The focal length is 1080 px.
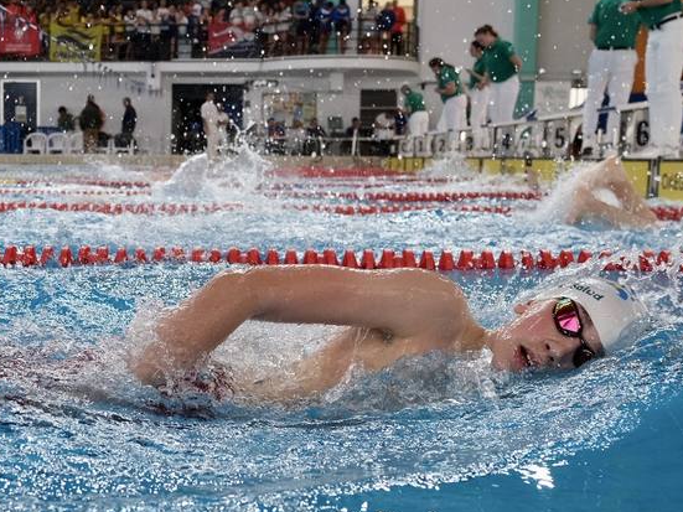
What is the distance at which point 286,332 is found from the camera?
3.61m

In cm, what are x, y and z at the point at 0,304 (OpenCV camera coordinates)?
(-147, 21, 450)

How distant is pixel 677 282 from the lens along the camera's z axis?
5207 millimetres

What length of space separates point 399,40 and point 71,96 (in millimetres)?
7437

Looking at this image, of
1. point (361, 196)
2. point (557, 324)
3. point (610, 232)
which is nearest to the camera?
point (557, 324)

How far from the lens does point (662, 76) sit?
7.97m

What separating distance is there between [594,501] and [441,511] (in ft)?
1.17

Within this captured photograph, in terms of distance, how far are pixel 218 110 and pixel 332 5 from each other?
12.4 ft

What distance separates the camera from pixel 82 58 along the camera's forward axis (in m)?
21.9

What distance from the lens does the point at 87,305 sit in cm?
462

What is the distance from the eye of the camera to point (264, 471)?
2357mm

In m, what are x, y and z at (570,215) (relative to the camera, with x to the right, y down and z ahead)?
(1.41, -0.25, 7.19)

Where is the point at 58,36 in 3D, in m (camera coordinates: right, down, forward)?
(-5.88, -4.60, 22.04)

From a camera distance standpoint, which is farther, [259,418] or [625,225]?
[625,225]

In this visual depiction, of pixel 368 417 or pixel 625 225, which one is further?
pixel 625 225

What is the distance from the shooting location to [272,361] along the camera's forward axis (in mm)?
3277

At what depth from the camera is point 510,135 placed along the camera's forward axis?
1317cm

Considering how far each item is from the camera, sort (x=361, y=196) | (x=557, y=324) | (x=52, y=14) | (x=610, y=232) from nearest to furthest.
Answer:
1. (x=557, y=324)
2. (x=610, y=232)
3. (x=361, y=196)
4. (x=52, y=14)

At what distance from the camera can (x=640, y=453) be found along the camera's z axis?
106 inches

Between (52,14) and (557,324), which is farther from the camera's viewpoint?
(52,14)

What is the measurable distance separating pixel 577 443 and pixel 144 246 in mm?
4150

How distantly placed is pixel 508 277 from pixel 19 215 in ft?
13.9

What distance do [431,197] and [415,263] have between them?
447 cm
